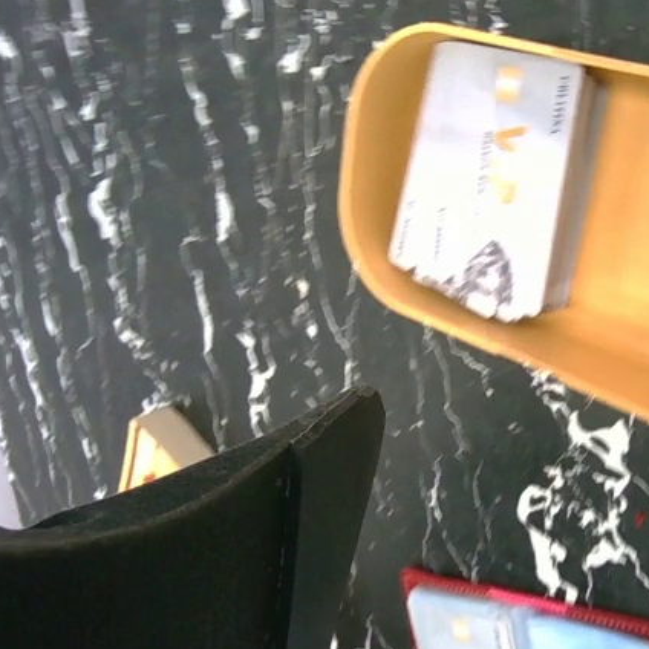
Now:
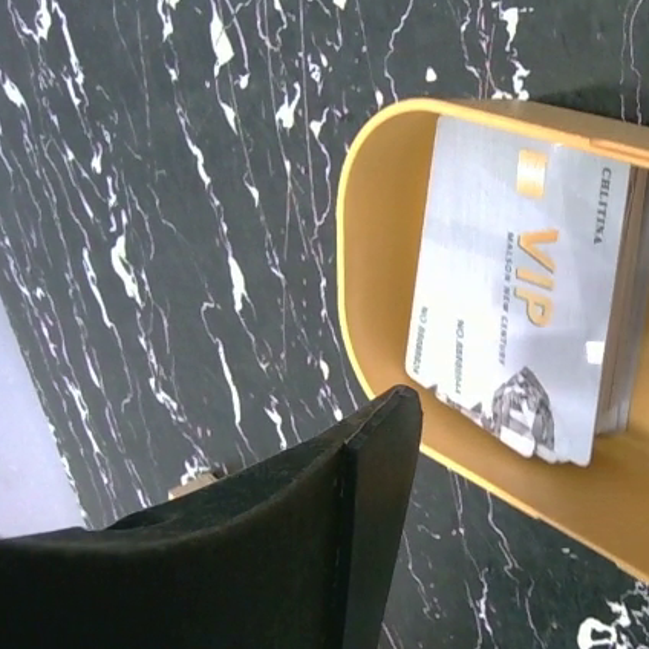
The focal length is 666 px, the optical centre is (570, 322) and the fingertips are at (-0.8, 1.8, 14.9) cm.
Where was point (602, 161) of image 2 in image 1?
[561, 70]
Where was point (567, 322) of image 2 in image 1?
[528, 198]
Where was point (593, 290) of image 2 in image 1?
[549, 171]
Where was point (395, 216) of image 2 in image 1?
[393, 127]
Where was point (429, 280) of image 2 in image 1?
[417, 178]
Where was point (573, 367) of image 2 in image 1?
[531, 235]
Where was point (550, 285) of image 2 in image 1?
[516, 170]
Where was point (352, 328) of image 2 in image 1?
[351, 223]
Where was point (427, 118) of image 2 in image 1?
[429, 42]
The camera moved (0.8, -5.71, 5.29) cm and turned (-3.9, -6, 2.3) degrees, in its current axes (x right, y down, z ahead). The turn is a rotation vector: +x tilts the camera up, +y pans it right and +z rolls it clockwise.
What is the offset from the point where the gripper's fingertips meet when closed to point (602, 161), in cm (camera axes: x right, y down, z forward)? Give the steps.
Match in image 1: (561, 70)
Lens distortion: small
Without the rotation = (561, 70) rotated by (3.9, 6, -2.3) degrees = (620, 15)
Shift in y = 15 − 161 = -146 px
Pixels from centre = 15 − 322 = -307 px
Depth = (focal length × move down − pixels from centre × move ahead) ÷ shift = (666 × (-5.71) − (-307) × 5.29) ÷ (-146) = (-3802.86 − (-1624.03)) ÷ (-146) = -2178.83 ÷ (-146) = 14.9 cm
Right of the camera = (x − centre x) × depth ÷ focal length = (602 − 570) × 14.9 ÷ 666 = 0.7 cm
Down from the camera = (y − centre y) × depth ÷ focal length = (161 − 322) × 14.9 ÷ 666 = -3.6 cm
From the fingertips = (right, down, depth) − fingertips = (0.7, -3.6, 14.9) − (-0.8, 1.8, 14.9) = (1.5, -5.4, 0.0) cm
Would the fingertips close on that exact spot? no
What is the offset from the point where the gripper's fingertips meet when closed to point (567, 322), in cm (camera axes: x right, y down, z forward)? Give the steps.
Match in image 1: (528, 198)
Lens distortion: small
Without the rotation = (528, 198) rotated by (3.9, 6, -2.3) degrees = (592, 151)
Shift in y = 151 − 322 = -171 px
Pixels from centre = 151 − 322 = -171 px
Depth = (focal length × move down − pixels from centre × move ahead) ÷ shift = (666 × (-5.71) − (-171) × 5.29) ÷ (-171) = (-3802.86 − (-904.59)) ÷ (-171) = -2898.27 ÷ (-171) = 16.9 cm
Right of the camera = (x − centre x) × depth ÷ focal length = (567 − 570) × 16.9 ÷ 666 = -0.1 cm
Down from the camera = (y − centre y) × depth ÷ focal length = (322 − 322) × 16.9 ÷ 666 = 0.0 cm
From the fingertips = (right, down, depth) − fingertips = (-0.1, 0.0, 16.9) − (-0.8, 1.8, 14.9) = (0.7, -1.8, 2.0) cm
Would the fingertips close on that exact spot? no
